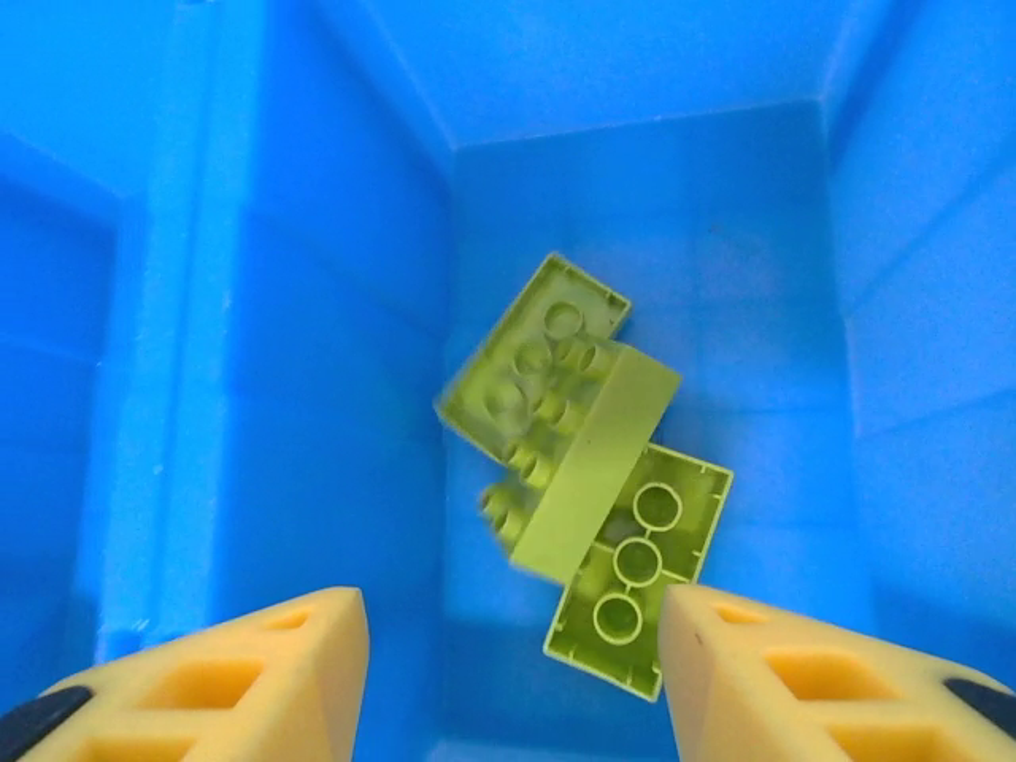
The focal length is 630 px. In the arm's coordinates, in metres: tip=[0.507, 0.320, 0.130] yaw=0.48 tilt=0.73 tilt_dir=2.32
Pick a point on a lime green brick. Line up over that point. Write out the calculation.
Lime green brick: pixel (651, 546)
Going straight down, the gripper lands at: (574, 583)
Error right in the picture ≈ 0.020 m
Error up in the picture ≈ 0.010 m
Picture right, in the arm's axes = (cos(yaw), sin(yaw)) = (cos(0.48), sin(0.48)) = (0.887, 0.462)
Picture up, in the arm's axes = (-sin(yaw), cos(yaw)) = (-0.462, 0.887)
Move = error right * picture right + error up * picture up = 0.020 * (0.887, 0.462) + 0.010 * (-0.462, 0.887) = (0.013, 0.018) m
Target = tip + move = (0.507, 0.320) + (0.013, 0.018) = (0.520, 0.338) m
Length of the move = sqrt(0.013^2 + 0.018^2) = 0.022 m
Already lined up (within 0.02 m)? 0.022 >= 0.02, so no
